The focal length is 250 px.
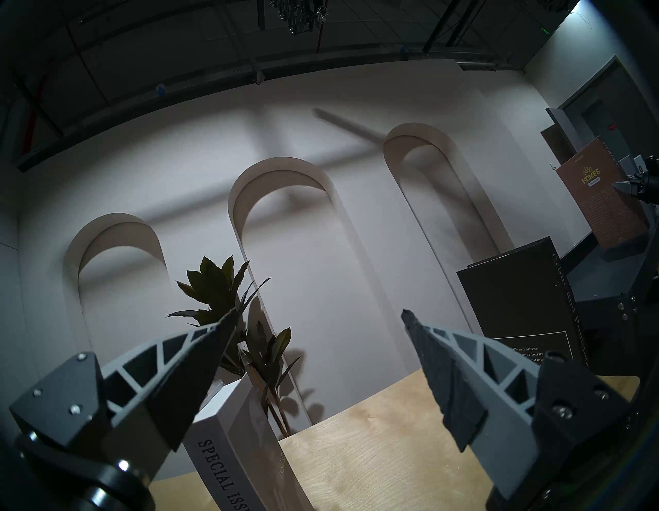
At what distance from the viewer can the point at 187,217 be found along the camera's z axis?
1646mm

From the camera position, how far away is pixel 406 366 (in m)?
1.78

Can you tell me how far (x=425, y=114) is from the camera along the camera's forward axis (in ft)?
7.22

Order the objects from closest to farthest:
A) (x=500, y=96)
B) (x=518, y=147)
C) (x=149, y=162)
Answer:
(x=149, y=162), (x=518, y=147), (x=500, y=96)

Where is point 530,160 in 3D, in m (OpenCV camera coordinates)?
(2.459, -1.103, 2.579)

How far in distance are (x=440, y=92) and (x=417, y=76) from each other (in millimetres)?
287

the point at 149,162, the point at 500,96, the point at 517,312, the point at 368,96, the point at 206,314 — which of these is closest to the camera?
the point at 517,312

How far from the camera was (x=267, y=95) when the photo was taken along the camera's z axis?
2.00 meters

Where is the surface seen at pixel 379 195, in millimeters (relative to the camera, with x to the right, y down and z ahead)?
(438, -451, 1902)

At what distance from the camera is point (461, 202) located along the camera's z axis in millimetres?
2235

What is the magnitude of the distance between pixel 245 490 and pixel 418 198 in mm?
2308

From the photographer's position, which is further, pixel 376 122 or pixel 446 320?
pixel 376 122

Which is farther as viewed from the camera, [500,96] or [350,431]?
[500,96]

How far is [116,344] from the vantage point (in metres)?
1.52

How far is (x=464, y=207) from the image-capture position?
2221 millimetres

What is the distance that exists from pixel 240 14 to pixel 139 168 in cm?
274.9

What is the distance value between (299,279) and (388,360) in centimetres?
88.4

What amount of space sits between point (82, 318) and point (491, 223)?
339.3cm

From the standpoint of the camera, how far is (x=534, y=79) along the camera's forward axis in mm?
3008

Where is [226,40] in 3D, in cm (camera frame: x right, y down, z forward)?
(-135.0, -298.2, 300.8)

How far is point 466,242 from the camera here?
2.13 metres

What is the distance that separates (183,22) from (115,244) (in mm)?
2963
